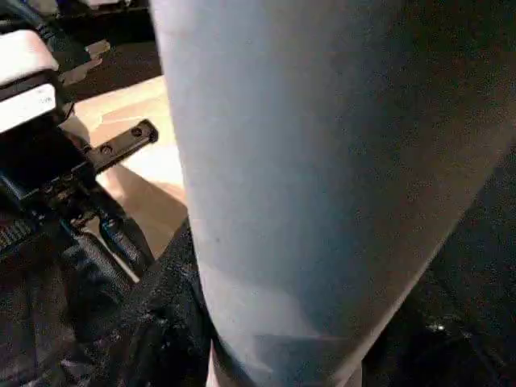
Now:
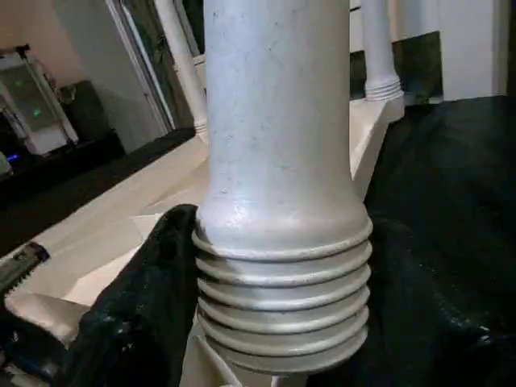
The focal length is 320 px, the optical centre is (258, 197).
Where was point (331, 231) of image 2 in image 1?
moved
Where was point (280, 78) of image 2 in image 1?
moved
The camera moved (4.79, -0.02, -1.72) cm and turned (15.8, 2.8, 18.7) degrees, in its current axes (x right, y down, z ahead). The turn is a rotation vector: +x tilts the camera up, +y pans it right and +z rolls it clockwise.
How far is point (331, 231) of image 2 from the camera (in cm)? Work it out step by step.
Match in image 1: it moved, so can't triangulate
Estimated depth ~ 7.2 cm
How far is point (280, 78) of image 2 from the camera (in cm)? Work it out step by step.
Match in image 1: it moved, so can't triangulate
Estimated depth ~ 7.2 cm
